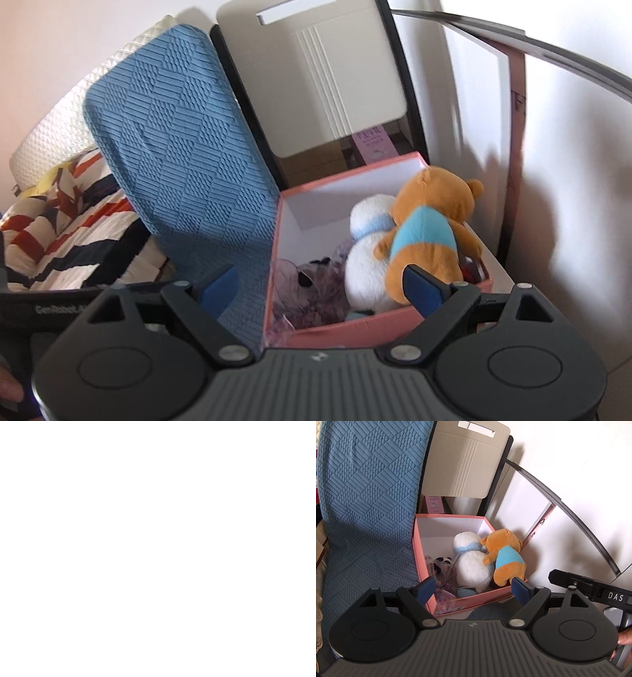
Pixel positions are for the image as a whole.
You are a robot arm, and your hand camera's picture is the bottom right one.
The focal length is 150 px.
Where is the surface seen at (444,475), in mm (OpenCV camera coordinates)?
(-114, -263, 498)

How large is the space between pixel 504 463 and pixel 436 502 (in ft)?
2.912

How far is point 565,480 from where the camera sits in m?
0.463

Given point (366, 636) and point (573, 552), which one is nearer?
point (366, 636)

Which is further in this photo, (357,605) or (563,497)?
(563,497)

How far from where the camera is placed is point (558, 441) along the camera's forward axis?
1.446ft

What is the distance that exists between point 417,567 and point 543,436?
0.793m

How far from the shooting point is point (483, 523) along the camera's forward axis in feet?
2.218

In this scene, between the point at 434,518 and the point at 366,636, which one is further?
the point at 434,518

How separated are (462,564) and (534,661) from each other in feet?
1.466

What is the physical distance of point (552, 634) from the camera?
4.8 centimetres

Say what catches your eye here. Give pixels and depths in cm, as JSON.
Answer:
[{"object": "white plush", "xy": [472, 562], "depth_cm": 46.3}, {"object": "beige folding chair", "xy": [466, 460], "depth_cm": 49.1}, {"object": "pink box", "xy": [484, 596], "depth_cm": 39.8}, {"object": "small panda toy", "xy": [445, 560], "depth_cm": 50.1}, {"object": "orange bear", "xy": [505, 557], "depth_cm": 42.1}, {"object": "blue textured cushion", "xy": [367, 500], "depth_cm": 36.0}]

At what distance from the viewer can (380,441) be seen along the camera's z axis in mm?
263

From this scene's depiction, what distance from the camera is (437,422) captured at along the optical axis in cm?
33.5

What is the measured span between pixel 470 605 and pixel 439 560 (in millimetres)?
186

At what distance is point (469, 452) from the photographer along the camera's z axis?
0.468 meters

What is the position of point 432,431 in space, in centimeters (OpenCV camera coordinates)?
(-13.6, -36.7, 35.2)

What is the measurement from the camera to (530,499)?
1.992 feet
